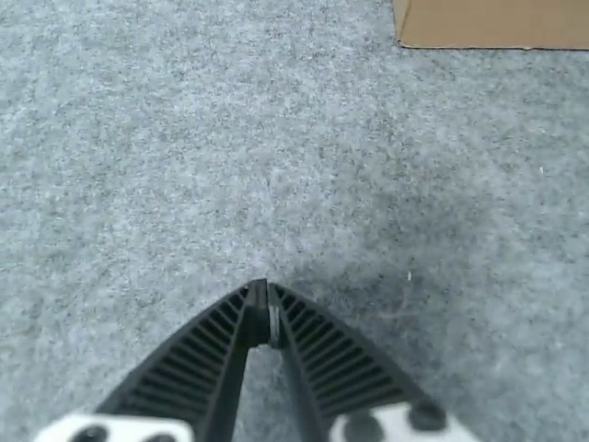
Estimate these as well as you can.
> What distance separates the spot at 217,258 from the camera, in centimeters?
roughly 17.1 cm
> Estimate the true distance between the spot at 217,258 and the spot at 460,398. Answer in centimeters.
roughly 10.5 cm
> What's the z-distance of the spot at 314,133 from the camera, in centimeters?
roughly 19.6 cm
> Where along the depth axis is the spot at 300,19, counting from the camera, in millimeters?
roughly 228 mm
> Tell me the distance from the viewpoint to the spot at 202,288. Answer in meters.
roughly 0.166 m
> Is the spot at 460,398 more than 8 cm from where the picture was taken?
yes
